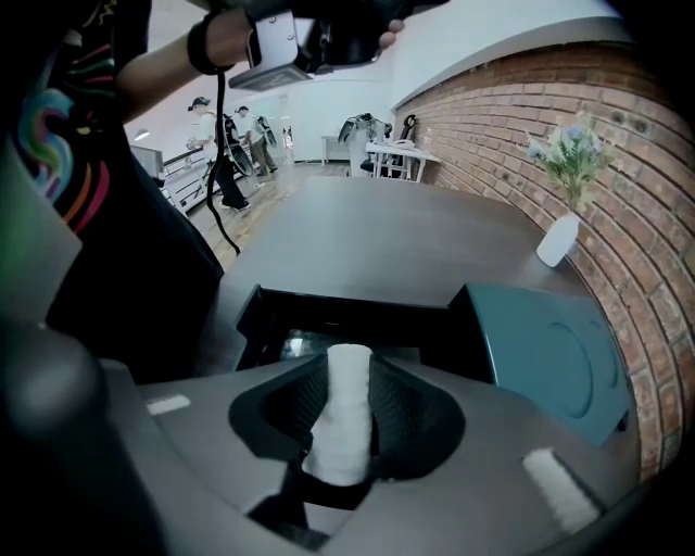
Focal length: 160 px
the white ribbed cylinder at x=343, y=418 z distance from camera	87 mm
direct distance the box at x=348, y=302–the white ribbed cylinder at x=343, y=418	89 mm
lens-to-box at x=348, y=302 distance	143 mm
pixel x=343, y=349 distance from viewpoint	107 mm
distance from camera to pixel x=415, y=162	1334 mm
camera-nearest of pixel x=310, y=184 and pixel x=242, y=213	pixel x=310, y=184
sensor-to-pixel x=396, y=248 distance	253 mm
